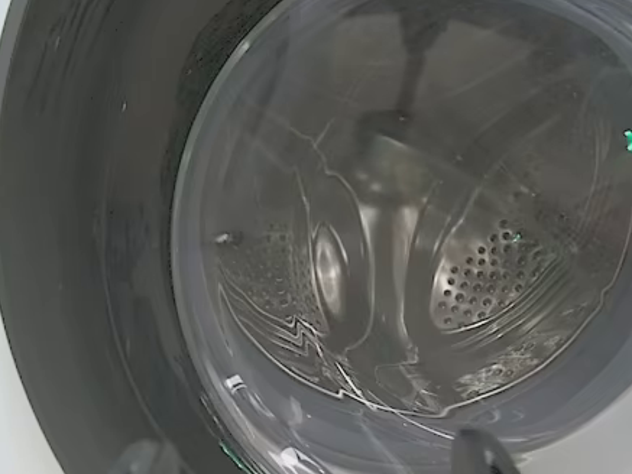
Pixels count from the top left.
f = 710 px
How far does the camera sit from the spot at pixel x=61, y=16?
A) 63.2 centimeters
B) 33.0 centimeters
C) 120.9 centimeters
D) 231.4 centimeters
B
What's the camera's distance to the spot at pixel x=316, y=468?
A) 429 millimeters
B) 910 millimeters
A
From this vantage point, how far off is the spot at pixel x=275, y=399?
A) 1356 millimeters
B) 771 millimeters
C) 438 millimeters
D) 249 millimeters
C
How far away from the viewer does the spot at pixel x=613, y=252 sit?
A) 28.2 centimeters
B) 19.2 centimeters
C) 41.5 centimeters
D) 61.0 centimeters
C
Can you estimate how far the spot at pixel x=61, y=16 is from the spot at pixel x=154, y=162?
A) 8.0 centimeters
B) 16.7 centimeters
A
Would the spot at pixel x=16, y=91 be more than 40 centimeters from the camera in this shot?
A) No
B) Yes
A
